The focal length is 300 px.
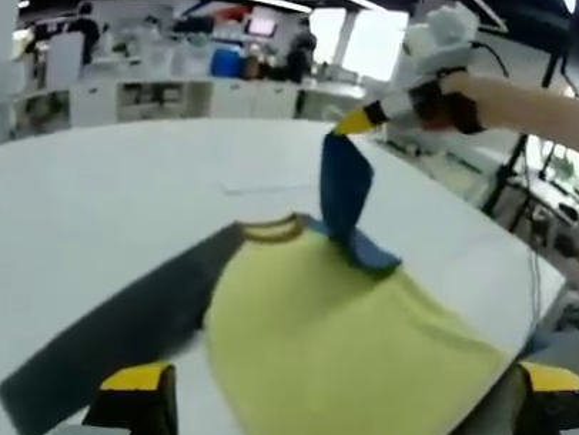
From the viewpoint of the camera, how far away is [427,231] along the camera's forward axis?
64.3 cm

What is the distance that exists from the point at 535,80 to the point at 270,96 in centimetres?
422.2

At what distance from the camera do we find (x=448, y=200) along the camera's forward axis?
0.853 meters

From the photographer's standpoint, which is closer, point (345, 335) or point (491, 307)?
point (345, 335)

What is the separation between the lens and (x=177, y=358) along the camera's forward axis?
0.296 meters

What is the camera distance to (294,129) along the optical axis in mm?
1181

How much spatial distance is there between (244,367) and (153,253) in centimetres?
23.5

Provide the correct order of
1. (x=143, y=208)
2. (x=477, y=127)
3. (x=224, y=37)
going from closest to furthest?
(x=477, y=127)
(x=143, y=208)
(x=224, y=37)

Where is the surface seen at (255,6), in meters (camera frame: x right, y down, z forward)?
(-1.012, -4.913, 5.817)

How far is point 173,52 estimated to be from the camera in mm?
2005

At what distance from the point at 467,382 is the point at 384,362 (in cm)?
12.2

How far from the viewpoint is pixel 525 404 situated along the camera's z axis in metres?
0.061

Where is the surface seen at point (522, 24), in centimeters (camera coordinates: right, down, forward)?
(363.1, -340.1, 314.2)

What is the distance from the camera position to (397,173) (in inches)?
37.95

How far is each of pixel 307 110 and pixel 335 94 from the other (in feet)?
2.167

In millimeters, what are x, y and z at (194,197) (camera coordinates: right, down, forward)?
(-194, -42, 597)

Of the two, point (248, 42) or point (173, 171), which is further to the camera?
point (248, 42)

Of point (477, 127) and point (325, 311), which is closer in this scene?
point (477, 127)

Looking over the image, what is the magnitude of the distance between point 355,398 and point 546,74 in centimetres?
117.9

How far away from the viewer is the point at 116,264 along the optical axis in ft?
1.304

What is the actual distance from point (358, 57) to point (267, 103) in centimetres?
434.5

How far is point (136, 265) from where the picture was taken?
403mm

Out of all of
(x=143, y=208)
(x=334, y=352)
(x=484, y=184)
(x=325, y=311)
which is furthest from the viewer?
(x=484, y=184)
